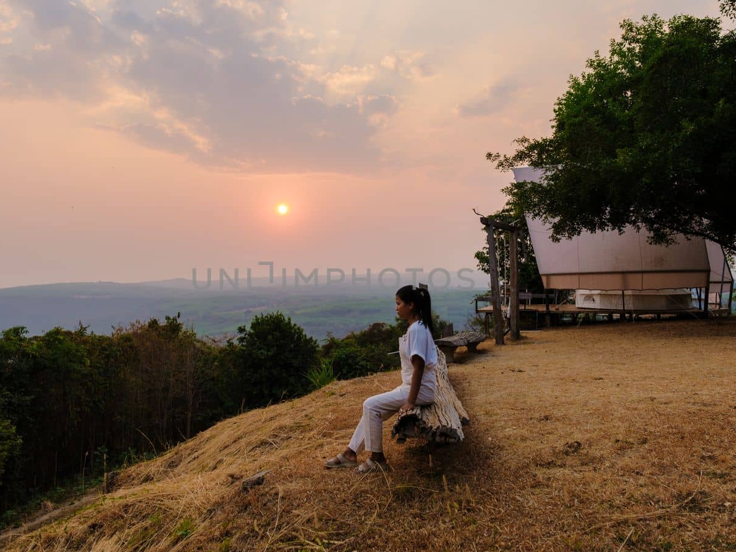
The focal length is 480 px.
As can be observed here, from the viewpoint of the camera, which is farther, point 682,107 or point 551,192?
point 551,192

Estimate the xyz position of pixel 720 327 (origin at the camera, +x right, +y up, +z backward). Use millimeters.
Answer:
(9115, -1353, -13320)

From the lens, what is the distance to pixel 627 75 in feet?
42.1

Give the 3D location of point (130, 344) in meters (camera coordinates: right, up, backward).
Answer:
(-10.66, -3.07, -20.87)

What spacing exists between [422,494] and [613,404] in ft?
9.81

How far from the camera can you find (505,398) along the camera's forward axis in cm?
635

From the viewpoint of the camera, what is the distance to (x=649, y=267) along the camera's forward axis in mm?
18870

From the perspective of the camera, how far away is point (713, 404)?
16.9 feet

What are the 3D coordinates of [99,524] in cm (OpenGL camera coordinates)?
(-243, -225, -419)

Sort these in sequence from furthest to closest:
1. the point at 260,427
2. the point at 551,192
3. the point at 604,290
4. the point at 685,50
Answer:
the point at 604,290
the point at 551,192
the point at 685,50
the point at 260,427

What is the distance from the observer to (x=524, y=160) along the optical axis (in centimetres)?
1668

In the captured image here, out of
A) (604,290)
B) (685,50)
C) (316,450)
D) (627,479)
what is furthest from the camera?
(604,290)

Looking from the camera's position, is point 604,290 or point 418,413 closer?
point 418,413

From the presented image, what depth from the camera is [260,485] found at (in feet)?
12.8

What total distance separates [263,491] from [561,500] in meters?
2.17

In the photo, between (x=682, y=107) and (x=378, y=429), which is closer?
(x=378, y=429)

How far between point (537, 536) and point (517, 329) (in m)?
12.2

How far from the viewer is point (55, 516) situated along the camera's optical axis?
9.07 metres

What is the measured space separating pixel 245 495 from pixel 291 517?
602 millimetres

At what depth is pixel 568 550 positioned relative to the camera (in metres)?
2.81

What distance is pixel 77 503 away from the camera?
8835mm

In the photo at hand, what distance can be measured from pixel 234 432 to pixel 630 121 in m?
11.7

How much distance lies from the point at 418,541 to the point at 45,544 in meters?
3.60
